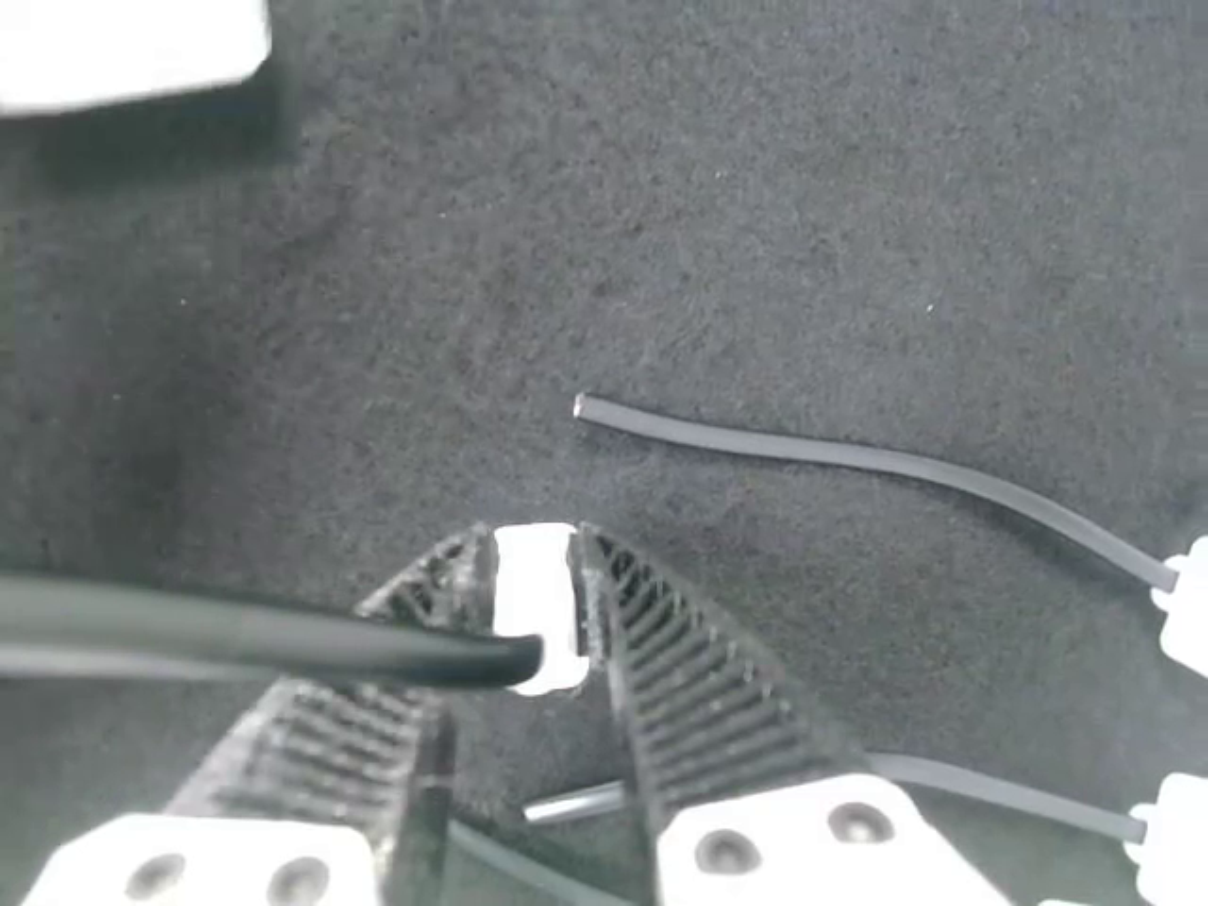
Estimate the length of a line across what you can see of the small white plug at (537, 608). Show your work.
True size ≈ 1.1 cm
Edges: (493, 613), (576, 605)
Apparent size = sqrt((576 - 493)^2 + (613 - 605)^2) = 83 px
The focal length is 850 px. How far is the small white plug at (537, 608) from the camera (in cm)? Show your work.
Distance from the camera = focal length * true size / apparent size = 850 * 1.1 / 83 = 11.3 cm
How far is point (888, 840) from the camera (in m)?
0.076
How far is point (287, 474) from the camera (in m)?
0.158
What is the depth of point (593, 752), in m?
0.163
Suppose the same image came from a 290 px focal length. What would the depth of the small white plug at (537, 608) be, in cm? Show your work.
Distance from the camera = focal length * true size / apparent size = 290 * 1.1 / 83 = 3.8 cm
